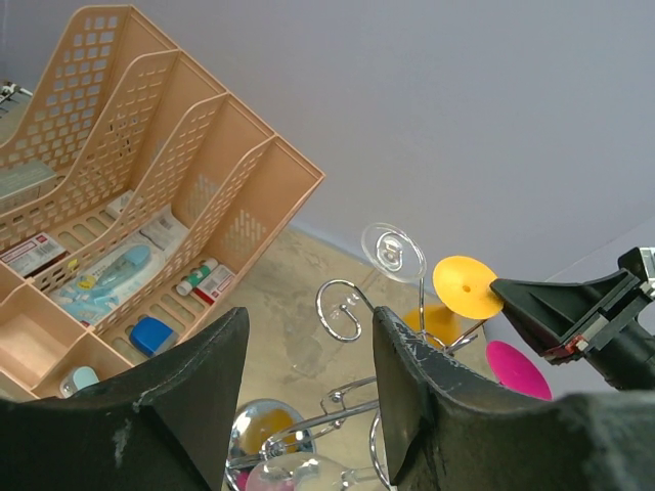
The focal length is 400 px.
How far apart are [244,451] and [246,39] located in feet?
1.951

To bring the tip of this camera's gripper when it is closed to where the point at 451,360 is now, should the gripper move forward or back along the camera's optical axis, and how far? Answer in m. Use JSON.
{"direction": "back", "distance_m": 0.054}

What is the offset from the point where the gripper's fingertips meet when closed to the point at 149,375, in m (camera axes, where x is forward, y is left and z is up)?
(-0.065, 0.030, -0.002)

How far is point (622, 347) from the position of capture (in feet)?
1.126

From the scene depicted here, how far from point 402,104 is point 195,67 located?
347mm

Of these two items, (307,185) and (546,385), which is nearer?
(546,385)

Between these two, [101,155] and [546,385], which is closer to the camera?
[546,385]

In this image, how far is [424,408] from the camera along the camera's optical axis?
7.0 cm

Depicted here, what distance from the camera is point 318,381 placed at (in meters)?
0.661

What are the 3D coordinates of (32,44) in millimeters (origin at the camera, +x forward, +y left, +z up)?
(624, 476, 324)

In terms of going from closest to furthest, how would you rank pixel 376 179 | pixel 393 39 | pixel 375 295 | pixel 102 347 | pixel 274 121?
1. pixel 102 347
2. pixel 393 39
3. pixel 274 121
4. pixel 376 179
5. pixel 375 295

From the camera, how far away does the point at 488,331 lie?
1094 millimetres

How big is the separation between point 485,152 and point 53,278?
0.714 m

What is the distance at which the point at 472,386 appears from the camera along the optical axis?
0.077m

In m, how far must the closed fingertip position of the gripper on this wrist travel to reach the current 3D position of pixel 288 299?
0.589

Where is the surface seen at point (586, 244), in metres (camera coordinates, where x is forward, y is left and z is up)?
(0.920, -0.594, 0.009)

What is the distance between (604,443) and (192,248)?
1.934 ft

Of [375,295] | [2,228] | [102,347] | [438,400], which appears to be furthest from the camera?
[375,295]

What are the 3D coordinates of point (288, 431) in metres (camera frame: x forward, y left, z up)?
(0.443, 0.050, -0.204)

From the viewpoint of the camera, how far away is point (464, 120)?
27.68 inches

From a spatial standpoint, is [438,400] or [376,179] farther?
[376,179]

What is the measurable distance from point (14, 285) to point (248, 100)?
1.445ft

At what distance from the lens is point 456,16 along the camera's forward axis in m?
0.583

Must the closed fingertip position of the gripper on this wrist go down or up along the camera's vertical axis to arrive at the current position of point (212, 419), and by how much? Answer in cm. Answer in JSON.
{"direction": "down", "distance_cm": 1.8}

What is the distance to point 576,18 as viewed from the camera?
583 millimetres

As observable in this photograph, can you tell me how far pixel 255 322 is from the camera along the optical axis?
658mm

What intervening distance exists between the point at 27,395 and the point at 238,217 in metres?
0.328
